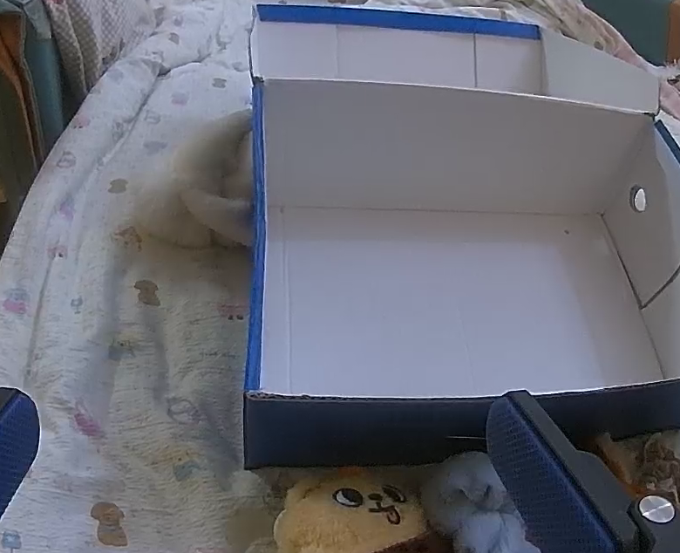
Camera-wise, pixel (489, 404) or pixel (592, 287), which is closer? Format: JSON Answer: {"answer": "pixel (489, 404)"}
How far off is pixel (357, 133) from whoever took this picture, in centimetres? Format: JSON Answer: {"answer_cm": 39.0}
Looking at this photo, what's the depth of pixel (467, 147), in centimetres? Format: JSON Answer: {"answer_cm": 41.0}
